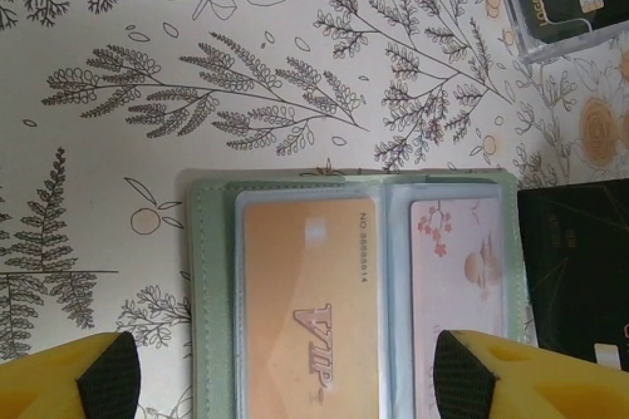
Question: Moving rightward in the image from the pale pink card @ column 455, row 306, is the gripper heading away from or toward the orange card @ column 310, row 331?
Answer: away from

Question: From the camera's view, which way should the pale pink card @ column 455, row 306 not be slid if it is meant to get closer to the orange card @ column 310, row 331 sideways: left or right?
Answer: right

Question: Rejecting the object shown higher in the frame, which of the orange card @ column 310, row 331 or the dark grey card @ column 593, row 256 would be chosen?
Answer: the orange card

Question: If a hook dragged the dark grey card @ column 593, row 256 horizontally until it lined up with the picture's centre, would it move right or left?
Answer: left

Question: In a left-right mirrored copy of this photo, which side shows the dark grey card @ column 593, row 256, right or left?
Answer: left

